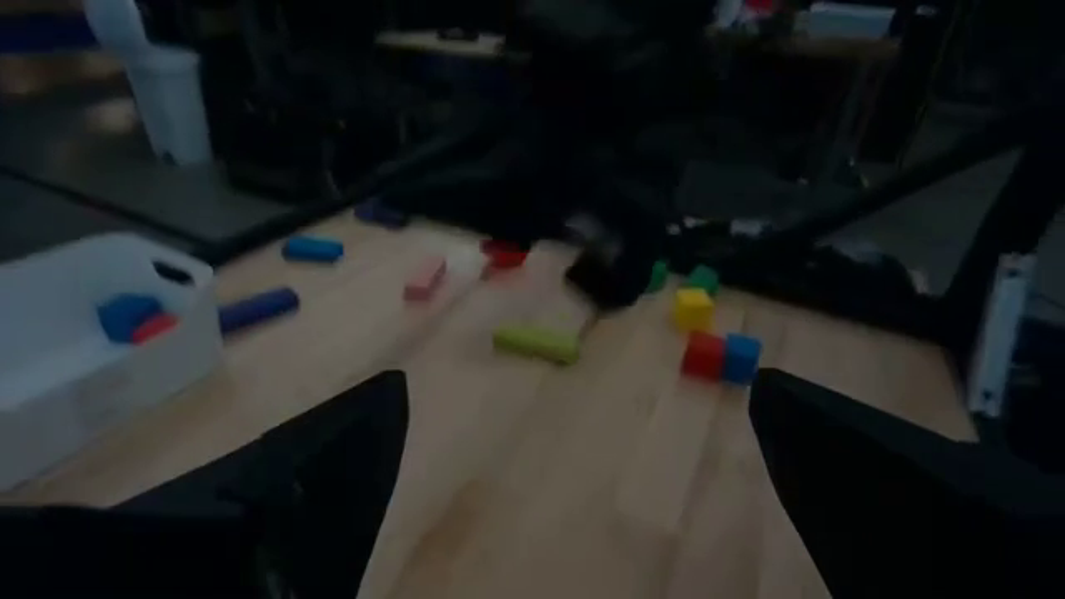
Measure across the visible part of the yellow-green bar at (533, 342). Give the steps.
Physical span ≈ 7.8 cm
Edge pixels: (495, 335), (578, 351)
Span in pixels = sqrt((578 - 495)^2 + (351 - 335)^2) = 85 px
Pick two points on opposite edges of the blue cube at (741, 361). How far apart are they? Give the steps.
Physical span ≈ 4.1 cm
Edge pixels: (739, 383), (744, 337)
Span in pixels = sqrt((744 - 739)^2 + (383 - 337)^2) = 46 px
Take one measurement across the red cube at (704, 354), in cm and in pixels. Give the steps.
Physical span ≈ 3.7 cm
Edge pixels: (700, 376), (709, 335)
Span in pixels = sqrt((709 - 700)^2 + (376 - 335)^2) = 42 px
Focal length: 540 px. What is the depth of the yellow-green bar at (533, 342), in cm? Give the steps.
Distance = focal length * physical span / span in pixels = 540 * 7.8 / 85 = 49.6 cm
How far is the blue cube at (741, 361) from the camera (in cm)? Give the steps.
Distance = focal length * physical span / span in pixels = 540 * 4.1 / 46 = 48.1 cm
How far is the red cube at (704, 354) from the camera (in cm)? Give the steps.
Distance = focal length * physical span / span in pixels = 540 * 3.7 / 42 = 47.6 cm
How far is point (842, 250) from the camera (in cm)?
67.9
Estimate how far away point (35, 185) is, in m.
2.88
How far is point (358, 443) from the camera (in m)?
0.08
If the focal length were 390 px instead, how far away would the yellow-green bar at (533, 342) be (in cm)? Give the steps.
Distance = focal length * physical span / span in pixels = 390 * 7.8 / 85 = 35.8 cm
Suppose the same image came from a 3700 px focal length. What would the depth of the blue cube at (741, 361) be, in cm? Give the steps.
Distance = focal length * physical span / span in pixels = 3700 * 4.1 / 46 = 329.8 cm
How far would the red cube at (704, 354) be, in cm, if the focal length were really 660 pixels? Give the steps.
Distance = focal length * physical span / span in pixels = 660 * 3.7 / 42 = 58.1 cm
